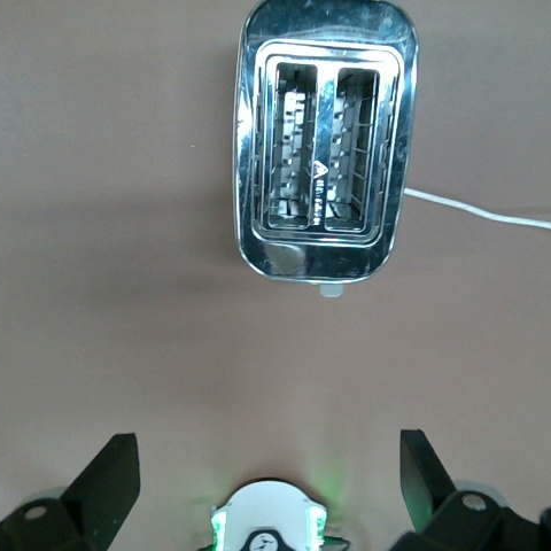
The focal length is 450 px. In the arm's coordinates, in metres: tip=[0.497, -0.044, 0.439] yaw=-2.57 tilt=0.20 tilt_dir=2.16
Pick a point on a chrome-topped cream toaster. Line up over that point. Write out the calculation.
Chrome-topped cream toaster: at (323, 138)
Spot straight below the gripper: (282, 254)
Error right in the picture ≈ 0.036 m
Error up in the picture ≈ 0.103 m
Picture right, in the arm's axes = (cos(yaw), sin(yaw)) = (cos(-2.57), sin(-2.57)) = (-0.841, -0.541)
Picture up, in the arm's axes = (-sin(yaw), cos(yaw)) = (0.541, -0.841)
Move = error right · picture right + error up · picture up = 0.036 · (-0.841, -0.541) + 0.103 · (0.541, -0.841) = (0.025, -0.106) m
New position = tip + move = (0.497, -0.044) + (0.025, -0.106) = (0.522, -0.150) m
Distance to move = √(0.025² + (-0.106)²) = 0.109 m
Lined up already (within 0.02 m)? 0.109 ≥ 0.02, so no
